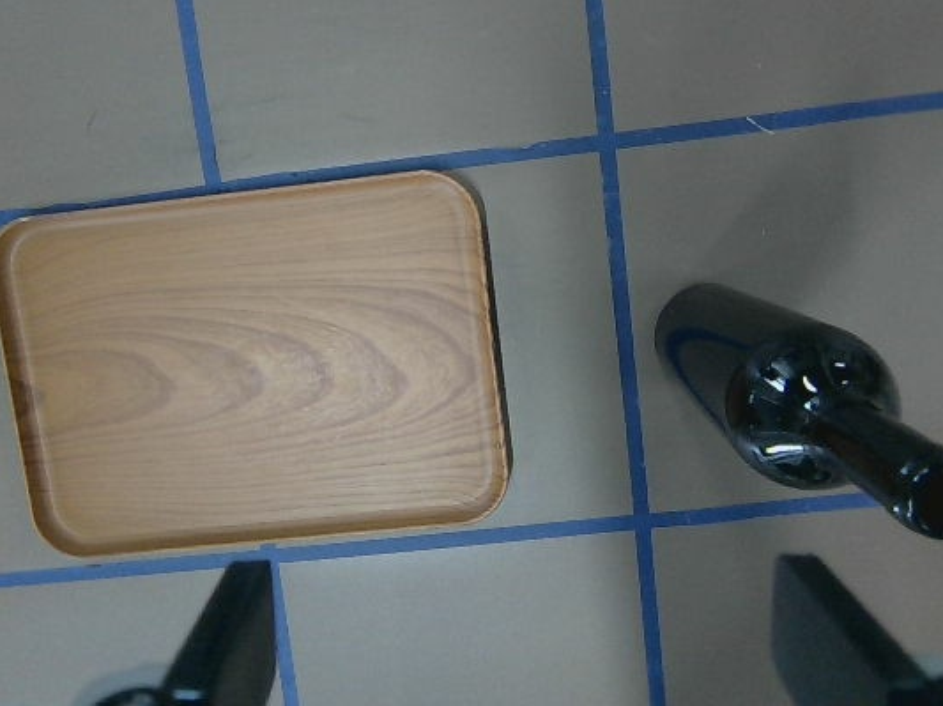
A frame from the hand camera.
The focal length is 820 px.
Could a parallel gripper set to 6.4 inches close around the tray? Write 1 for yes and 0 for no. 0
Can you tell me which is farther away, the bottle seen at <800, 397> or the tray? I think the tray.
